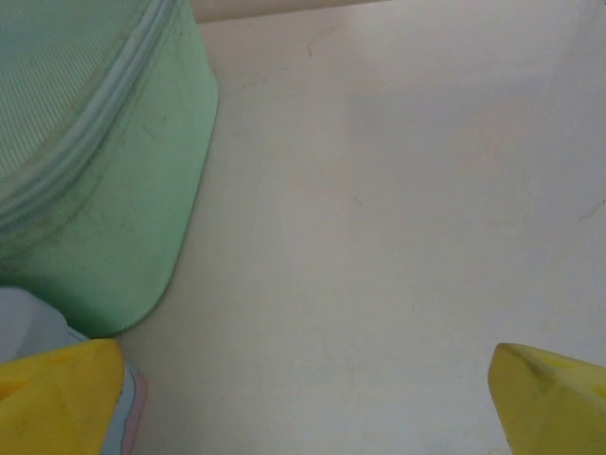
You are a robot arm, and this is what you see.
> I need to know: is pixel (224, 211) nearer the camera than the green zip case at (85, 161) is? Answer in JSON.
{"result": false}
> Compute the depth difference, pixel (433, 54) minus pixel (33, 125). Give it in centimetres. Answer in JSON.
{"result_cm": 16.0}
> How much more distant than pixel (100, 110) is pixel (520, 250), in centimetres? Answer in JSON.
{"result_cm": 4.0}
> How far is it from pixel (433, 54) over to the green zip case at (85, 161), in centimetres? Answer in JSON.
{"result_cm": 26.7}
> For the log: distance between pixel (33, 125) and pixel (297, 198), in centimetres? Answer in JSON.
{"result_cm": 12.9}
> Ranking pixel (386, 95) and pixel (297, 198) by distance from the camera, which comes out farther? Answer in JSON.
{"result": "pixel (386, 95)"}
